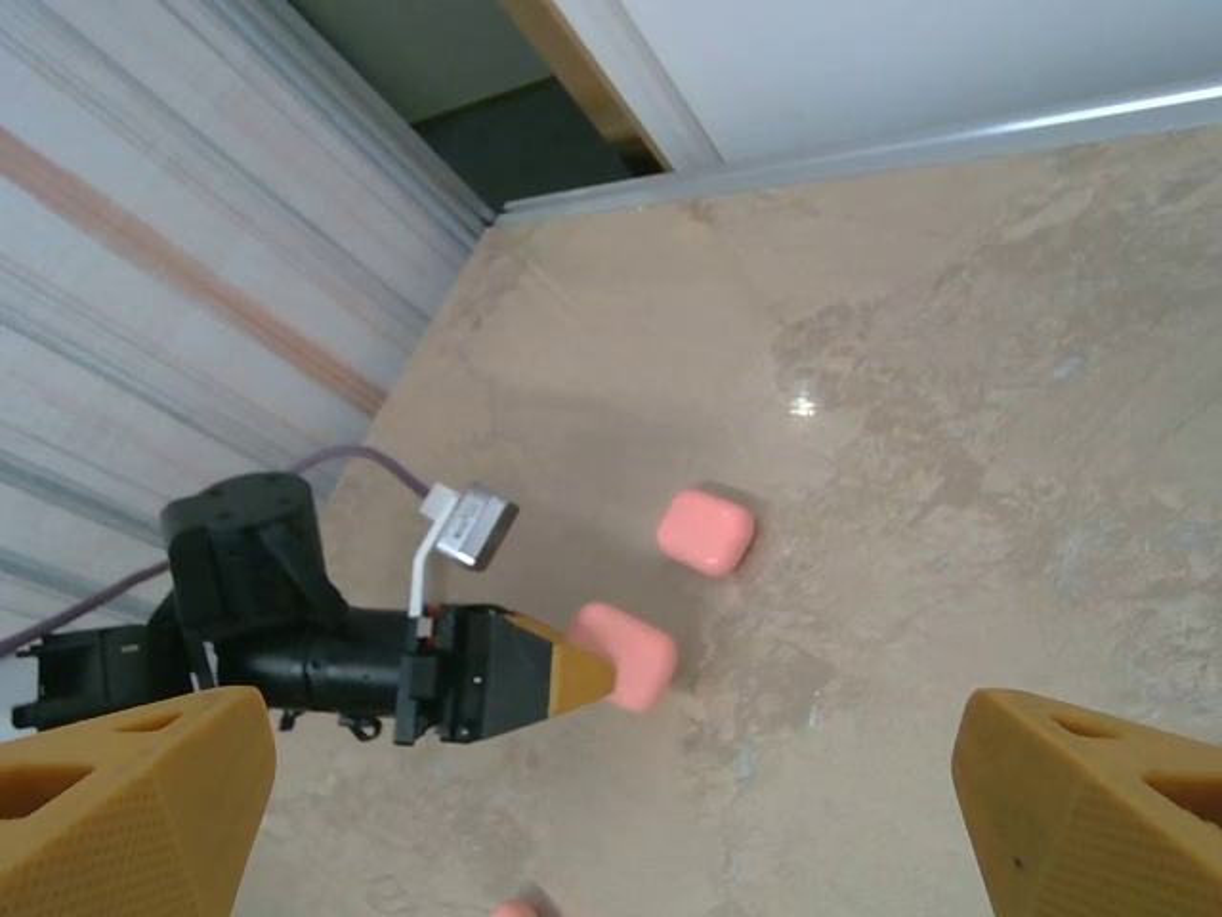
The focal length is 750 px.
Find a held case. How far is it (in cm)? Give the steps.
Pixel: (627, 656)
Endpoints: (570, 633), (669, 682)
Apparent span = sqrt((669 - 570)^2 + (682 - 633)^2) = 110 px
True span: about 5.8 cm
Distance from the camera = focal length * true span / apparent span = 750 * 5.8 / 110 = 39.5 cm
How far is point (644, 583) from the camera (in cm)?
47.0
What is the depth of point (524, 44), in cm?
302.2
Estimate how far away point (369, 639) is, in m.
0.369
